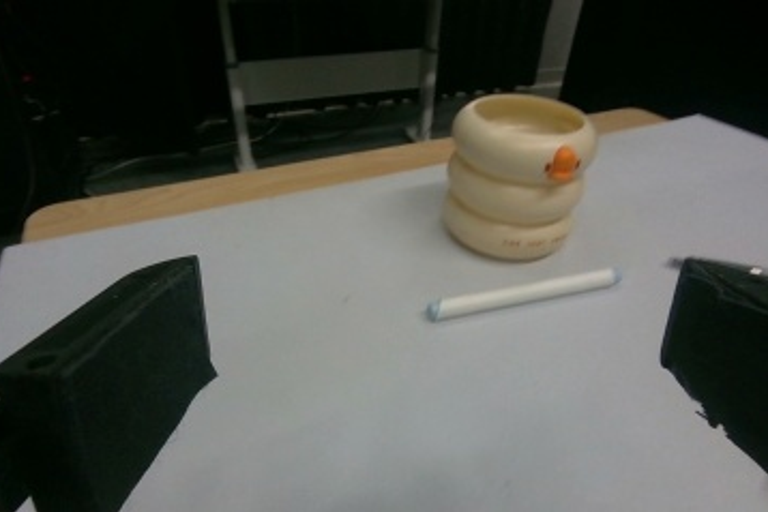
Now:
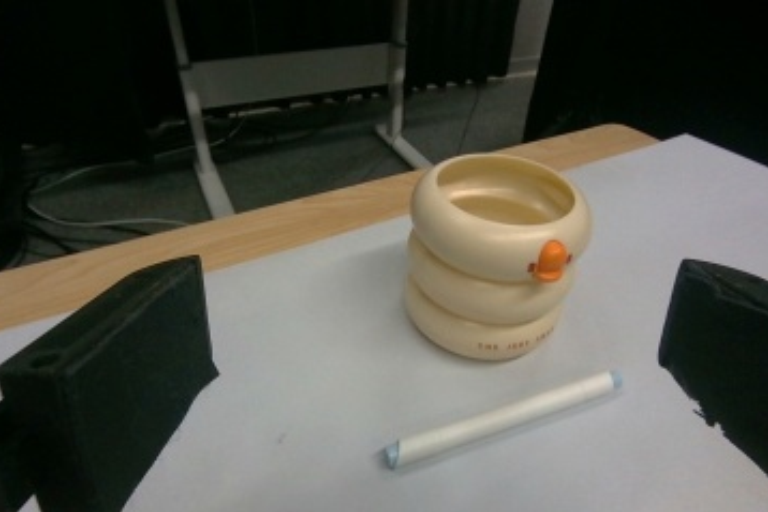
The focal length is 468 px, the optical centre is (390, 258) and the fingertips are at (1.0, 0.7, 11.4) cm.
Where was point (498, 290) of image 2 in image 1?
[521, 191]
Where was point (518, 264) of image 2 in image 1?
[537, 164]
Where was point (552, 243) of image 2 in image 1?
[564, 148]
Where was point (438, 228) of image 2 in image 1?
[473, 140]
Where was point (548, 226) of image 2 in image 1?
[561, 137]
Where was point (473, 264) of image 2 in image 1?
[501, 167]
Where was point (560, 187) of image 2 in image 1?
[573, 121]
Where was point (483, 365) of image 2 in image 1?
[508, 264]
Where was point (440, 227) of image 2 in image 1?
[475, 139]
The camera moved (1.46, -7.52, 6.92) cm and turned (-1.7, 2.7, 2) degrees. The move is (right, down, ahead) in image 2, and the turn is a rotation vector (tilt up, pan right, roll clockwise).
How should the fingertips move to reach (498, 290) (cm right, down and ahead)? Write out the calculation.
Match in image 1: (521, 191)
Lens distortion: small
Corrected for the turn = (521, 191) rotated by (1.7, -2.7, -2) degrees = (495, 174)
Disparity in y = 174 - 290 = -116 px
Pixels from centre = 174 - 258 = -84 px
Depth = (focal length * move down - pixels from centre * move ahead) / disparity = (468 * (-7.52) - (-84) * 6.92) / (-116) = (-3519.36 - (-581.28)) / (-116) = -2938.08 / (-116) = 25.3 cm
Right of the camera = (x - centre x) * depth / focal length = (498 - 390) * 25.3 / 468 = 5.8 cm
Down from the camera = (y - centre y) * depth / focal length = (290 - 258) * 25.3 / 468 = 1.7 cm
Offset = (right, down, depth) - fingertips = (5.8, 1.7, 25.3) - (1.0, 0.7, 11.4) = (4.8, 1.0, 13.9) cm
Would closing now pinch that exact spot? no
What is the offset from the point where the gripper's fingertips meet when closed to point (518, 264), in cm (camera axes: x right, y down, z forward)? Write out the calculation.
Match in image 1: (537, 164)
Lens distortion: small
Corrected for the turn = (537, 164) rotated by (1.7, -2.7, -2) degrees = (510, 146)
Disparity in y = 146 - 264 = -118 px
Pixels from centre = 146 - 258 = -112 px
Depth = (focal length * move down - pixels from centre * move ahead) / disparity = (468 * (-7.52) - (-112) * 6.92) / (-118) = (-3519.36 - (-775.04)) / (-118) = -2744.32 / (-118) = 23.3 cm
Right of the camera = (x - centre x) * depth / focal length = (518 - 390) * 23.3 / 468 = 6.4 cm
Down from the camera = (y - centre y) * depth / focal length = (264 - 258) * 23.3 / 468 = 0.3 cm
Offset = (right, down, depth) - fingertips = (6.4, 0.3, 23.3) - (1.0, 0.7, 11.4) = (5.4, -0.4, 11.9) cm
Would closing now pinch that exact spot? no
